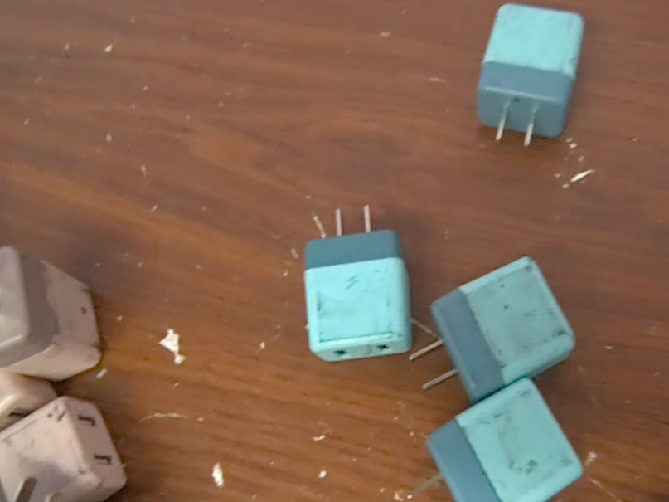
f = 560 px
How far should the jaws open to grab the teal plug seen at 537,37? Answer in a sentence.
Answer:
My estimate is 1.6 in.
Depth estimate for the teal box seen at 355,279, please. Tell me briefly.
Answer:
Depth: 9.0 in.
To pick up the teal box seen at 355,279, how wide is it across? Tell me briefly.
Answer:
roughly 1.7 in
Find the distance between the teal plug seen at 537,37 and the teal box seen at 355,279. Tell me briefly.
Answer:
Close to 4.9 in.
